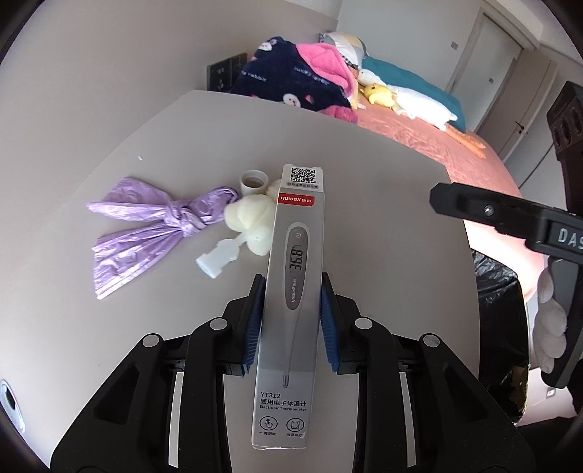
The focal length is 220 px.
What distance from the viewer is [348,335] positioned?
0.072 m

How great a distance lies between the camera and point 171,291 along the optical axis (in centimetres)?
14.6

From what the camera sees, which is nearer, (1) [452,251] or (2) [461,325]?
(2) [461,325]

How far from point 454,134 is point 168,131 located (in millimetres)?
1730

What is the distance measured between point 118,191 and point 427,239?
13.23 inches

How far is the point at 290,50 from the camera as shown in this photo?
378 mm

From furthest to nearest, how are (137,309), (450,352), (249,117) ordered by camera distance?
(249,117) → (137,309) → (450,352)

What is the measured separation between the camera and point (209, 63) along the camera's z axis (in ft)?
1.104

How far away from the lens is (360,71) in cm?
122.7

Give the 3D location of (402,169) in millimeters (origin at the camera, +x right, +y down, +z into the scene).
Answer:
(159, -90, 286)

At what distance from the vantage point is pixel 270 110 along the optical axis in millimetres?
314

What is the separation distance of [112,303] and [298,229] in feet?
0.507

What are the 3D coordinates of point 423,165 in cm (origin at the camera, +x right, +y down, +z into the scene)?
(21.2, -10.7, 30.8)

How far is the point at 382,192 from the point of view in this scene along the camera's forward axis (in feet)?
0.813

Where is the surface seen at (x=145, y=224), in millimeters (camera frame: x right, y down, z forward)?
(-126, -6, 163)

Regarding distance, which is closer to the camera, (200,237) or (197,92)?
(200,237)

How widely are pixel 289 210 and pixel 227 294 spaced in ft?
0.263

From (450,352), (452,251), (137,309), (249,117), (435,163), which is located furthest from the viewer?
(435,163)

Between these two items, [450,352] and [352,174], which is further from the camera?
[352,174]

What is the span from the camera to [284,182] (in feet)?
0.421

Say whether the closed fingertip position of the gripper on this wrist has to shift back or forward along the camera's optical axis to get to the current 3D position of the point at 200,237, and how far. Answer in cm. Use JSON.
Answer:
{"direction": "forward", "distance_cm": 4.4}

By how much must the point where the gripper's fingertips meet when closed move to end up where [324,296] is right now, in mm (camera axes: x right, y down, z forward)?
(15, -6, -33)

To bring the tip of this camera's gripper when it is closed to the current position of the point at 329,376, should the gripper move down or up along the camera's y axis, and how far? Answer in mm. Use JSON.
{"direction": "down", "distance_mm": 66}

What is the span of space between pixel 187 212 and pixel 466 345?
11.45 inches

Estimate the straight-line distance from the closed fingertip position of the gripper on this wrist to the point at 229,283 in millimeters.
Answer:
54

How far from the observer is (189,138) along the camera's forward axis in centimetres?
24.7

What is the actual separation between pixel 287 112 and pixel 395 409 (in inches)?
14.20
